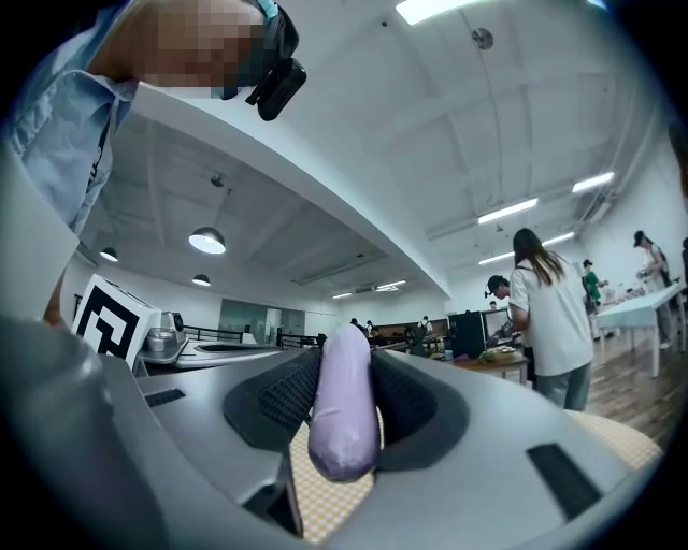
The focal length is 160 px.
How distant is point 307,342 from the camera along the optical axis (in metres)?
5.40

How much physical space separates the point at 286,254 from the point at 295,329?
11.330ft

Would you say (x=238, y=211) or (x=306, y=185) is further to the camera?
(x=238, y=211)

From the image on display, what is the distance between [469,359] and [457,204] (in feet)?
10.26

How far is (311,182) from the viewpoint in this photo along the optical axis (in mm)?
1106

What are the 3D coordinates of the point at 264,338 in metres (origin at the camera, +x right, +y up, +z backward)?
(-3.209, -2.688, -5.815)

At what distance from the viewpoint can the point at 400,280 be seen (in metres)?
5.87

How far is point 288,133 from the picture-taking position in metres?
1.01

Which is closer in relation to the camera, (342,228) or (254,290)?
(342,228)

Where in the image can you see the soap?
[345,404]

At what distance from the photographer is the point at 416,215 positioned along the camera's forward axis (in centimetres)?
340.2

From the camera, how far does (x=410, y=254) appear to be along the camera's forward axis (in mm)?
2308

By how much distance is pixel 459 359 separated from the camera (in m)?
1.28

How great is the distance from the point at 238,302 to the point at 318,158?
6.02 metres

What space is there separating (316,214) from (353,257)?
2.09 meters

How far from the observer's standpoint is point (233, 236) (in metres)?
4.07

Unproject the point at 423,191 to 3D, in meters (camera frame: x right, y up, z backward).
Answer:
(1.490, 1.541, -2.797)
